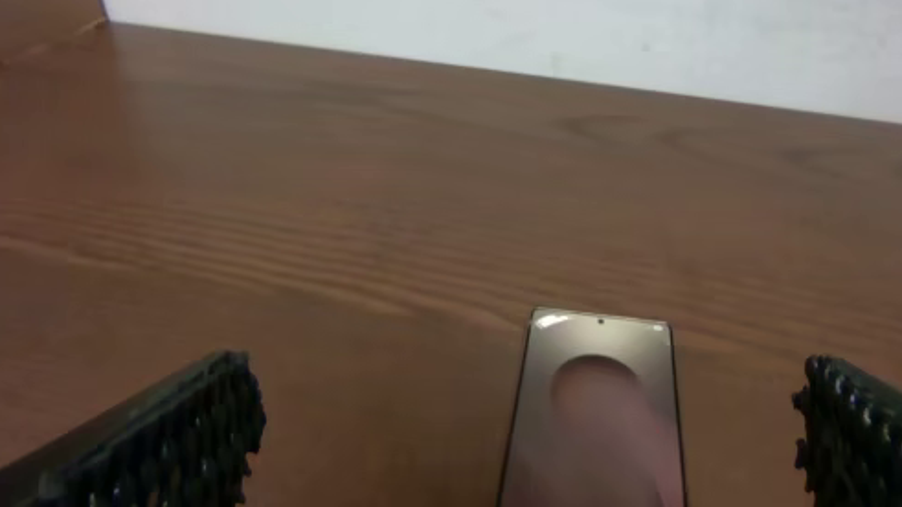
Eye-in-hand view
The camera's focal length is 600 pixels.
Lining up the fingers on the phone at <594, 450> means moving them 0.024 metres right and 0.155 metres down.
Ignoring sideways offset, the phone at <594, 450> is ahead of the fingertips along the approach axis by 0.114 metres.
